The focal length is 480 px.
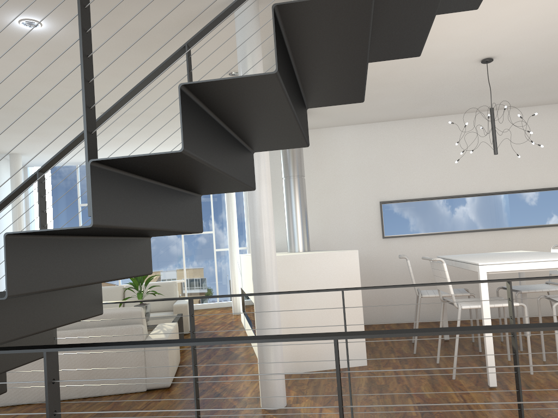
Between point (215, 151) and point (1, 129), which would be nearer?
point (215, 151)

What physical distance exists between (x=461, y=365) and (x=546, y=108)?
320cm

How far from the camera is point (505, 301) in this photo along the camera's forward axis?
124 inches

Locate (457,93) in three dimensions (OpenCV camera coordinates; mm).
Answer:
(1647, -1181, 4459)

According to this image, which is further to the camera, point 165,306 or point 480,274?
point 165,306

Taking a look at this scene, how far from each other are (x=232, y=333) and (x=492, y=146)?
3432 mm

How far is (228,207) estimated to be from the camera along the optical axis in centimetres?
684

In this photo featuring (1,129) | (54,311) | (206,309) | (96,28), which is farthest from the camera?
(206,309)

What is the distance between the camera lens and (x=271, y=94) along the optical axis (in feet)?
4.33

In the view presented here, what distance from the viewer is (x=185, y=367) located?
3868 millimetres

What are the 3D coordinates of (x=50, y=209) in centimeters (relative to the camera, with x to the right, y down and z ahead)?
(-355, -19, 751)

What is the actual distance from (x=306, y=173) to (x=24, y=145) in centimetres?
359

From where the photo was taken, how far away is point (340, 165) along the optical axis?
5.38m

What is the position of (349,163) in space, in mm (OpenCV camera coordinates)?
(784, -646, 5366)

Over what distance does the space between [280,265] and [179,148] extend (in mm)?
3938

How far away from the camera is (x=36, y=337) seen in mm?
2080

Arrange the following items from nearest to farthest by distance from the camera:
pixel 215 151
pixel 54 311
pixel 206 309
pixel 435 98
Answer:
pixel 215 151 → pixel 54 311 → pixel 435 98 → pixel 206 309

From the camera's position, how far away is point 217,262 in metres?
7.82

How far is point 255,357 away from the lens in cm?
402

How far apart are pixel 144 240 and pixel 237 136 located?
0.66 meters

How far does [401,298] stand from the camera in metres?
5.23

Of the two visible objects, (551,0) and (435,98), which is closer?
(551,0)

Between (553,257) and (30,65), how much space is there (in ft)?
12.7
